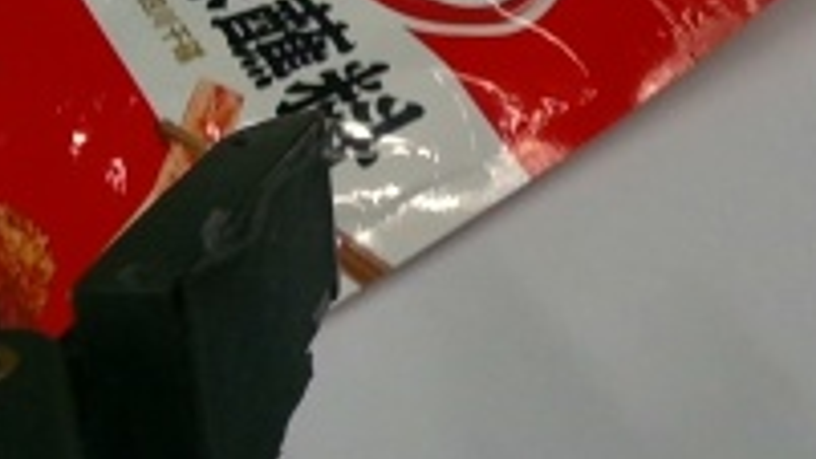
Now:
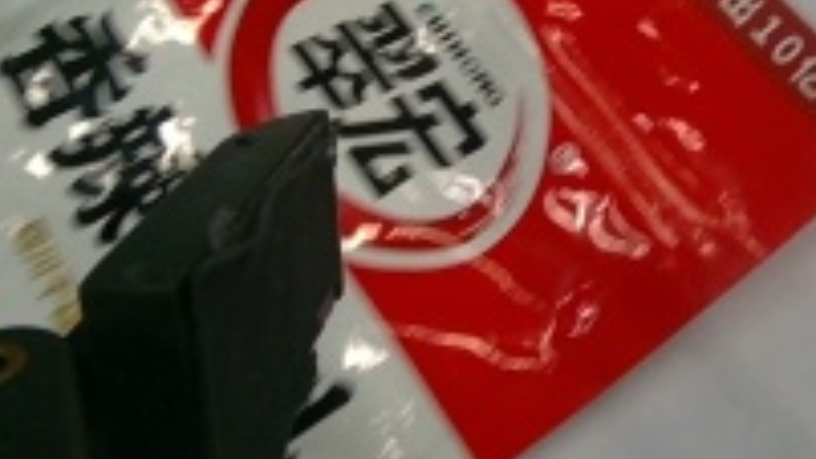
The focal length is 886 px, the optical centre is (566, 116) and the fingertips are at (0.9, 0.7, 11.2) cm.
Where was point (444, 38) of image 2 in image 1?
out of view
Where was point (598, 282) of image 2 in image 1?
[615, 44]
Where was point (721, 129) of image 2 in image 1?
out of view
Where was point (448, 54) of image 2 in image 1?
out of view
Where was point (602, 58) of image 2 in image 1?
out of view
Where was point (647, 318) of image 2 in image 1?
[655, 68]
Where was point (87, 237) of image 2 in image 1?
[198, 5]
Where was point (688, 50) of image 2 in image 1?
out of view
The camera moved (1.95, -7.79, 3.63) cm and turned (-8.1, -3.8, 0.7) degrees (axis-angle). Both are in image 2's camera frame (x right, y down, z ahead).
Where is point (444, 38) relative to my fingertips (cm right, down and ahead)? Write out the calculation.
Match in image 1: out of view, so can't triangulate
Depth by eye ≈ 18.9 cm
Right of the camera = (x − centre x) × depth / focal length = (444 − 566) × 18.9 / 886 = -2.6 cm
Down from the camera = (y − centre y) × depth / focal length = (38 − 116) × 18.9 / 886 = -1.7 cm
Offset = (right, down, depth) − fingertips = (-2.6, -1.7, 18.9) − (0.9, 0.7, 11.2) = (-3.5, -2.4, 7.7) cm
Between the fingers? no
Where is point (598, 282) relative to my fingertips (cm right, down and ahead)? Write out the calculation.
Match in image 1: (615, 44)
Lens distortion: small
Corrected for the turn = (615, 44) rotated by (8.1, 3.8, -0.7) degrees = (674, -86)
Disparity in y = -86 − 282 = -368 px
Pixels from centre = -86 − 116 = -202 px
Depth = (focal length × move down − pixels from centre × move ahead) / disparity = (886 × (-7.79) − (-202) × 3.63) / (-368) = (-6901.94 − (-733.26)) / (-368) = -6168.68 / (-368) = 16.8 cm
Right of the camera = (x − centre x) × depth / focal length = (598 − 566) × 16.8 / 886 = 0.6 cm
Down from the camera = (y − centre y) × depth / focal length = (282 − 116) × 16.8 / 886 = 3.1 cm
Offset = (right, down, depth) − fingertips = (0.6, 3.1, 16.8) − (0.9, 0.7, 11.2) = (-0.3, 2.4, 5.6) cm
Between the fingers? no
